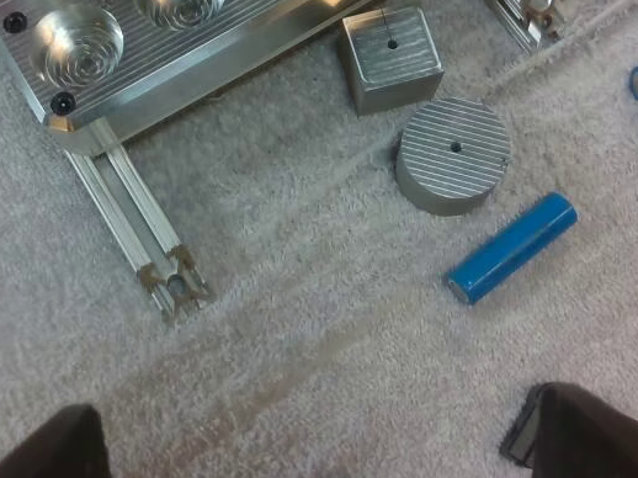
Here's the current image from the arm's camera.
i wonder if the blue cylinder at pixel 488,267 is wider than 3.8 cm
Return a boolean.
False
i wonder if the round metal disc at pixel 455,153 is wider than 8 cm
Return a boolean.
False
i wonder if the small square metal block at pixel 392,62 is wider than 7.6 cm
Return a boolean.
False
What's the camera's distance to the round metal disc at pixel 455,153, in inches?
13.5 in
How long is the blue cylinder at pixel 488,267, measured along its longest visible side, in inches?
2.7 in
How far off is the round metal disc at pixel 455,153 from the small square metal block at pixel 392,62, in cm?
5.3 cm
